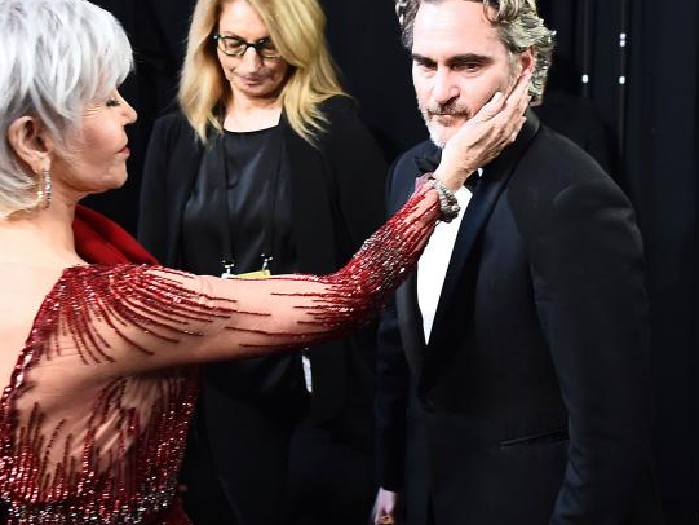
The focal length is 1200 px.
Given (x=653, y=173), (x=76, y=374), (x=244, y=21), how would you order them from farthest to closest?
(x=653, y=173)
(x=244, y=21)
(x=76, y=374)

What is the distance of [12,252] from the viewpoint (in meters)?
1.60

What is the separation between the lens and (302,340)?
1.66 m

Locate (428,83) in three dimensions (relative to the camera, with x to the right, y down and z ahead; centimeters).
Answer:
(14, -32, 211)

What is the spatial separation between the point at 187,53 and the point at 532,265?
1.55 m

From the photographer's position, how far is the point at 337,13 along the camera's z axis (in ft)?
12.0

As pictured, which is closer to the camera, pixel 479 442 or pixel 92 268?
pixel 92 268

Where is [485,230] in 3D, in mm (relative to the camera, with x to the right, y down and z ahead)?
(221, -52, 1944)

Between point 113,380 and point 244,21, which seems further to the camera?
point 244,21

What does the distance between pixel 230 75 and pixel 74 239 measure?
1.43 metres

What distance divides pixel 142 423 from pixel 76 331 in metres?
0.17

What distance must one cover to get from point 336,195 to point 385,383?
90 cm

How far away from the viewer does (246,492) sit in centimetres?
297

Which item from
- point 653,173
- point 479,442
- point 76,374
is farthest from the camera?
point 653,173

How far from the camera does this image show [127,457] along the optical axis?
1612mm

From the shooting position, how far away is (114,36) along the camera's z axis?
162 cm

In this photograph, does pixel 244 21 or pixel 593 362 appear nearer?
pixel 593 362

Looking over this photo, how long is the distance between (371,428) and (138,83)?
136 centimetres

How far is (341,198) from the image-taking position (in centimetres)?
310

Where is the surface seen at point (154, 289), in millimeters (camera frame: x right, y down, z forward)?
(-249, 34, 1558)

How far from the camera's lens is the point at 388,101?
353cm

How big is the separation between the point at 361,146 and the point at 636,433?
56.5 inches

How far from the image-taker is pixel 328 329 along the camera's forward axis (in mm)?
1675
